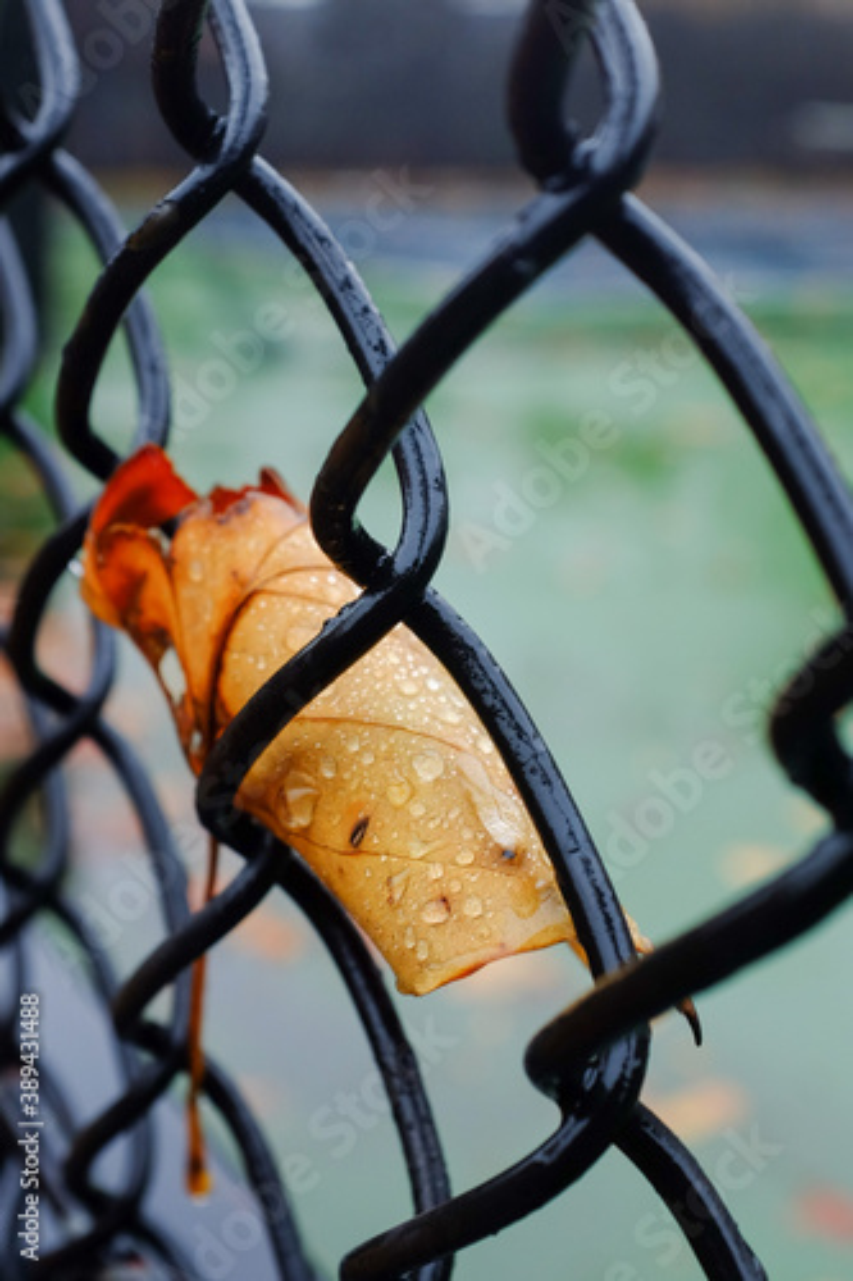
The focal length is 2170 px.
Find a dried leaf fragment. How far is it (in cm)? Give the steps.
Location: (349, 744)
Edges: (119, 472), (523, 949)
Apparent size = sqrt((523 - 119)^2 + (949 - 472)^2) = 625 px
True size: about 7.5 cm
Depth = focal length * true size / apparent size = 2170 * 7.5 / 625 = 26.0 cm
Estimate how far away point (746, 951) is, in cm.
24.1
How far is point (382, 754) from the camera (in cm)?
25.9
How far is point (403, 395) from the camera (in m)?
0.246
